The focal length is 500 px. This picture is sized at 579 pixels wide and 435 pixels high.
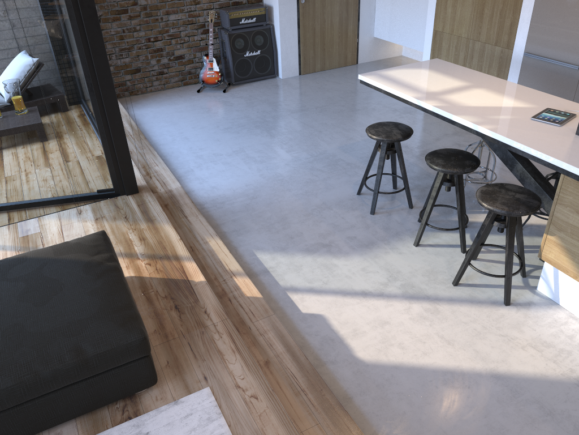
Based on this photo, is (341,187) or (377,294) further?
(341,187)

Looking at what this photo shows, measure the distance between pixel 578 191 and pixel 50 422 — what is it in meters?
2.77

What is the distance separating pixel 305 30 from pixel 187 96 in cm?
186

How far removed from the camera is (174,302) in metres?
2.88

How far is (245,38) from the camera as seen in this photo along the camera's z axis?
6.68 meters

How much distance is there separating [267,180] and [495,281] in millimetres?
2132

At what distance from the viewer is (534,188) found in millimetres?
3277

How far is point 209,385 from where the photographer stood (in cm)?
238

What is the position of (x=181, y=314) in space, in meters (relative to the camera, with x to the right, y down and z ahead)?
(-0.60, 0.50, 2.80)

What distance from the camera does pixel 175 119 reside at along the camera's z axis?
5.90m

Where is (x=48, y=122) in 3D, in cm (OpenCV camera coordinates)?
(-173, -74, 360)

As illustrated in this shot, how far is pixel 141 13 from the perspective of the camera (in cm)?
624

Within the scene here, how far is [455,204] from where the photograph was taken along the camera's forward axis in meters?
4.05

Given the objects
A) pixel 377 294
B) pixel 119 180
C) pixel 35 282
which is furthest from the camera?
pixel 119 180

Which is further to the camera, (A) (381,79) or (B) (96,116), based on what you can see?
(A) (381,79)

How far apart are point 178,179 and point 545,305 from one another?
3.14 metres

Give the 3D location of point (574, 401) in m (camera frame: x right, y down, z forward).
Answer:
(1.40, 0.86, 2.46)

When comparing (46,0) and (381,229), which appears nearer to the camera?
(46,0)

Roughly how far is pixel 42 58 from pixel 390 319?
9.33 feet

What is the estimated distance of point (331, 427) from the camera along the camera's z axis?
2.28 metres

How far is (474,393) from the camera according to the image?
252 centimetres

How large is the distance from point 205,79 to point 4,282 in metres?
4.70

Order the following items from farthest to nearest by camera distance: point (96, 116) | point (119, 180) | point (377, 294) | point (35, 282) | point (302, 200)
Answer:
point (302, 200)
point (119, 180)
point (96, 116)
point (377, 294)
point (35, 282)
